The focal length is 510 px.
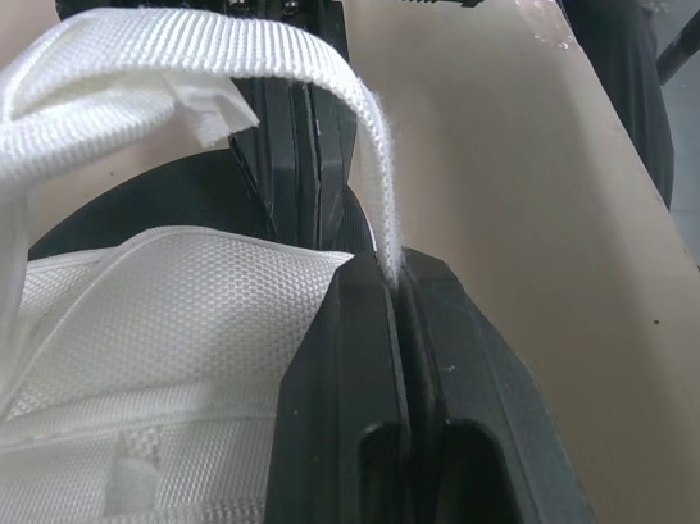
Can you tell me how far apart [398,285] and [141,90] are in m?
0.047

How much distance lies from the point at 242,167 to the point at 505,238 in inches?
4.24

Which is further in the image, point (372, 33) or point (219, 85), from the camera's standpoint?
point (372, 33)

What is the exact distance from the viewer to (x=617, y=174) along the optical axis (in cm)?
22.4

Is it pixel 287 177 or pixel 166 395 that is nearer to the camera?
pixel 166 395

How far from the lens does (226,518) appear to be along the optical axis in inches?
3.07

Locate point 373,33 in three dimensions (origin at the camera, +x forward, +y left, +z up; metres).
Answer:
(0.246, -0.012, 0.113)

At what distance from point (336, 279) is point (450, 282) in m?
0.017

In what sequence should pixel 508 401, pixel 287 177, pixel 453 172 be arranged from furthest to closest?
pixel 453 172, pixel 287 177, pixel 508 401

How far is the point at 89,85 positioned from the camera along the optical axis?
0.216 ft

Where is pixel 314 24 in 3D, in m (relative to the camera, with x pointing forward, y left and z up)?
(0.131, 0.009, 0.063)

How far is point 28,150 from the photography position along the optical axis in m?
0.062

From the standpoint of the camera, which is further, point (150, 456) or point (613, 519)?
point (613, 519)

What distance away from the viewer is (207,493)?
0.268ft

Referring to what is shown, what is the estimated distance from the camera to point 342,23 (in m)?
0.136

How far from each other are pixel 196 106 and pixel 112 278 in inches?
1.92

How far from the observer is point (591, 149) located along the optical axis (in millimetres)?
230

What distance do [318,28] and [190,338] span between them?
0.086 m

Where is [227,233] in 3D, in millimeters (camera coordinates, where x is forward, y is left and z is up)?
(109, 26, 6)

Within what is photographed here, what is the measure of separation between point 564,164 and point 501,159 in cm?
3.0

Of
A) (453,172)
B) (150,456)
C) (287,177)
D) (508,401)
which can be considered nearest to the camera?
(508,401)

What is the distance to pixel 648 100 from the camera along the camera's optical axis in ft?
1.869

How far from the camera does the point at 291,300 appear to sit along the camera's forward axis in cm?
10.2
